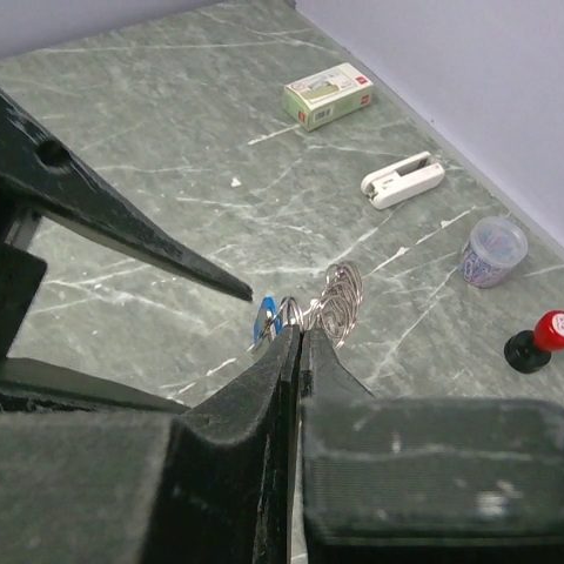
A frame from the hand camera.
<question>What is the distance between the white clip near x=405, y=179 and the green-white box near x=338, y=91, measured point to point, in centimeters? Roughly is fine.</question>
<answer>around 15 cm</answer>
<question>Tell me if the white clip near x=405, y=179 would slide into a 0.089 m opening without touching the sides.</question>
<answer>yes</answer>
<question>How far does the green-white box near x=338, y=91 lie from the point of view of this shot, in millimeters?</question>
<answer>around 592 mm</answer>
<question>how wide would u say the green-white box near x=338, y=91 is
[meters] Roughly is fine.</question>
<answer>around 0.06 m</answer>
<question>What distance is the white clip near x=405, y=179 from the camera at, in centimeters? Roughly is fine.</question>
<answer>around 54 cm</answer>
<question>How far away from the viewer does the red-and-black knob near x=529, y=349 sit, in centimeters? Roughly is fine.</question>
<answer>around 45 cm</answer>
